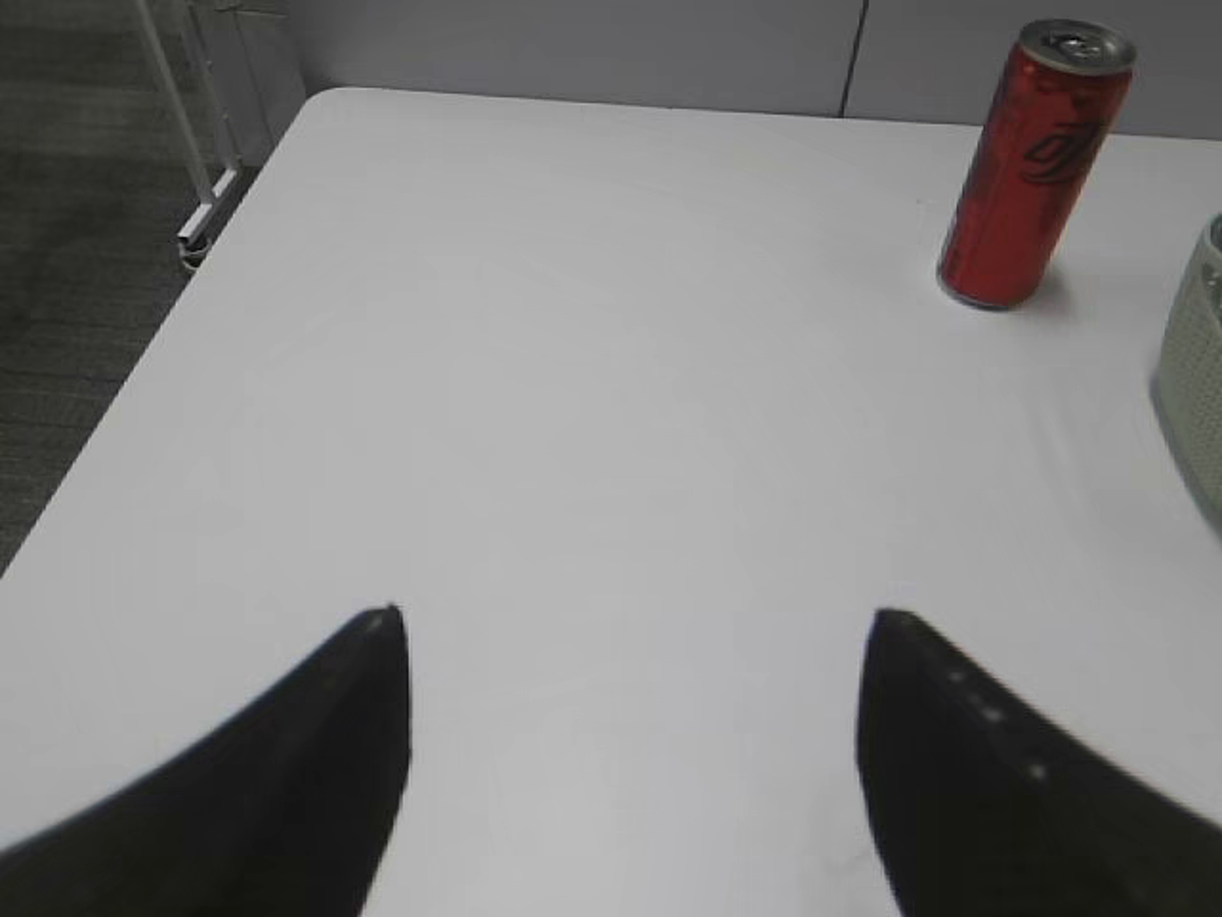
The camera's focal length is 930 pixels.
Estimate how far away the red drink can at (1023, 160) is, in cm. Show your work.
Actual size ≈ 5.5 cm
Endpoints: (978, 143), (1083, 183)
Size in the image = √((1083 − 978)² + (183 − 143)²) = 112 px
Distance = focal length × actual size ÷ size in the image = 930 × 5.5 ÷ 112 = 45.7 cm
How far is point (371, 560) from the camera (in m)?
0.417
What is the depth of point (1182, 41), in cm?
61.5
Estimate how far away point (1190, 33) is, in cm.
61.0
